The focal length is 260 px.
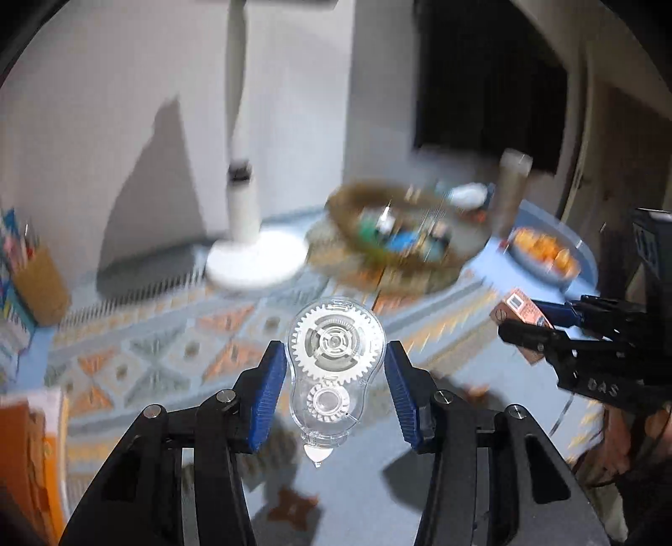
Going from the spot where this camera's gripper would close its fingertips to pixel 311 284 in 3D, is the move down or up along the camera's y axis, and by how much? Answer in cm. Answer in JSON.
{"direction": "up", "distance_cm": 2.9}

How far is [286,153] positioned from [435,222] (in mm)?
317

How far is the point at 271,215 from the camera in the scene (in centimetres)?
46.4

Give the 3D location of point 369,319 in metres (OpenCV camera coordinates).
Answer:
(0.019, 0.020, 0.132)

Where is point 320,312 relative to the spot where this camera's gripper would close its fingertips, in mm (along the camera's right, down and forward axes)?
(-7, -18, 5)

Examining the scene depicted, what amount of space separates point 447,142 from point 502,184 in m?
0.148

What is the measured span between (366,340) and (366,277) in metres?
0.245

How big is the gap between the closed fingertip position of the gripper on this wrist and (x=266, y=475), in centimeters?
13.6

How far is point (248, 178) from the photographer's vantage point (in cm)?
33.6

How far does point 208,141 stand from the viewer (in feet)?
1.083

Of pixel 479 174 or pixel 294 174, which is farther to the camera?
pixel 479 174

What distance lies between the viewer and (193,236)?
16.15 inches

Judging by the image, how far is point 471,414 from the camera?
0.212 ft

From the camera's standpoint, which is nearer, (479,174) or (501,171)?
(501,171)

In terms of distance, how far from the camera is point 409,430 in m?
0.073

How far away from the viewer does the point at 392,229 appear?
0.443 m

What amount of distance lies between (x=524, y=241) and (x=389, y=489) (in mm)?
537

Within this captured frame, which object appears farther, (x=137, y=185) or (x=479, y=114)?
(x=479, y=114)

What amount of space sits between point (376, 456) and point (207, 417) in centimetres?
17.1

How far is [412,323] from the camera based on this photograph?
299 millimetres

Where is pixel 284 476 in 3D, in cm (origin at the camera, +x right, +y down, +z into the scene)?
(-3.9, 15.6, 16.0)

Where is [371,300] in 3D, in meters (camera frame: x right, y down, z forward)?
(0.049, 0.026, 0.329)

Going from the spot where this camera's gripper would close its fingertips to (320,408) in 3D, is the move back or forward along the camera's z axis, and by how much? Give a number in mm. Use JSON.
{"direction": "back", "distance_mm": 24}

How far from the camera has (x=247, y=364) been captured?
24.4cm

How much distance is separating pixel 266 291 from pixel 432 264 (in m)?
0.216

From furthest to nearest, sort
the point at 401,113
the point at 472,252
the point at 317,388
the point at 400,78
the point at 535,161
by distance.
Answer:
the point at 535,161 → the point at 401,113 → the point at 400,78 → the point at 472,252 → the point at 317,388

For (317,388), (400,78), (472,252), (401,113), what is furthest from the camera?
(401,113)
